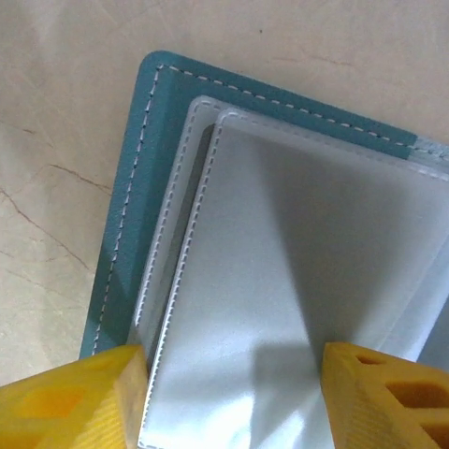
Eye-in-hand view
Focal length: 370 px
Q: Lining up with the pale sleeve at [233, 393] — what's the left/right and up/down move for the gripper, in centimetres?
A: left: 0.0 cm; down: 1.4 cm
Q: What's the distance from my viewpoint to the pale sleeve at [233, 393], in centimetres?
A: 10.2 cm
